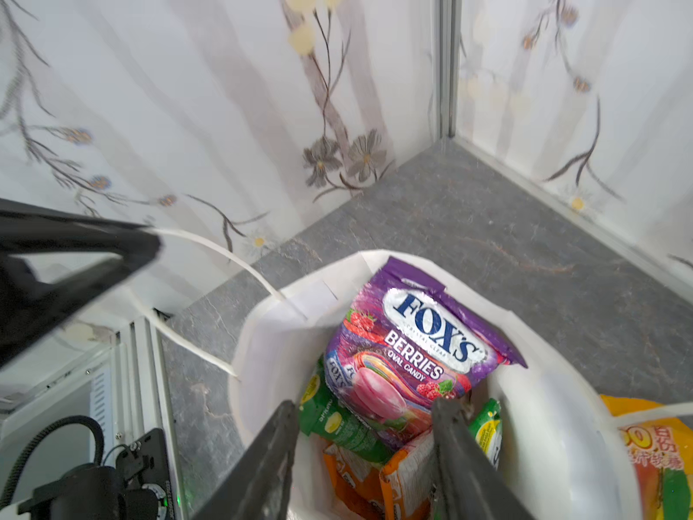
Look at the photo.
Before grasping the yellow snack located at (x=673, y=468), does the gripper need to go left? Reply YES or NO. NO
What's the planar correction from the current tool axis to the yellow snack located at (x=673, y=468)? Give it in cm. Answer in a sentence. Aligning the claw with the yellow snack located at (x=673, y=468) in the gripper's own frame takes 28.2cm right and 19.2cm down.
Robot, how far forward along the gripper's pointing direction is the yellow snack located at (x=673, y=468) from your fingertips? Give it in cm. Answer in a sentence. In the pointing direction, the distance still to close between the jaws and the yellow snack located at (x=673, y=468) is 9.4cm.
